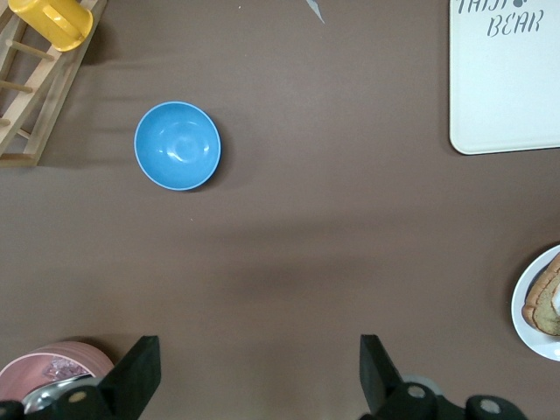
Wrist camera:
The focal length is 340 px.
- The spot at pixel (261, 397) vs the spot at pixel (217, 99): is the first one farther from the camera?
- yes
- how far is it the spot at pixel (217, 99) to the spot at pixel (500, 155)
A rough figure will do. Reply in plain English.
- The straight-line distance between the spot at pixel (217, 99) and the spot at pixel (500, 155) is 47 cm.
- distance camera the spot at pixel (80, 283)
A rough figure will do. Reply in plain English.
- From where the picture was taken, the spot at pixel (80, 283) is about 62 cm away.
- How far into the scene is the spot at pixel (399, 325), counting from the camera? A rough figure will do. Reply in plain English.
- Measured from the camera, the spot at pixel (399, 325) is 61 cm away.
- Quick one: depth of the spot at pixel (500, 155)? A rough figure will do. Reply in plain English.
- The distance from the camera to the spot at pixel (500, 155) is 55 cm.
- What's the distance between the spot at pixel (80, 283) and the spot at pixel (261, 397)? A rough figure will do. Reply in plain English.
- Going straight from the spot at pixel (80, 283) to the spot at pixel (261, 397) covers 40 cm.
